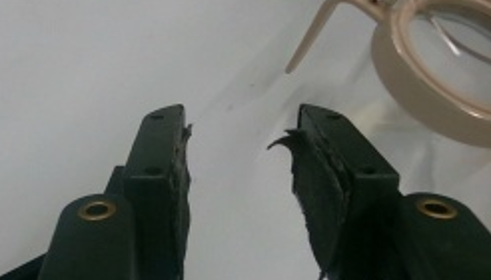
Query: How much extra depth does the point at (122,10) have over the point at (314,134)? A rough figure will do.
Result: roughly 180mm
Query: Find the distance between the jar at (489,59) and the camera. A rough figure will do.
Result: roughly 209mm
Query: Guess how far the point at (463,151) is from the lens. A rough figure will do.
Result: roughly 286mm
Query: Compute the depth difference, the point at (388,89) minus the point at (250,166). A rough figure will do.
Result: roughly -55mm
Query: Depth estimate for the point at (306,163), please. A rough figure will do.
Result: roughly 103mm
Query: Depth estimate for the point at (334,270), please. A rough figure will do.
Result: roughly 86mm
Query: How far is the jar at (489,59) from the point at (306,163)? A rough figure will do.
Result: roughly 151mm
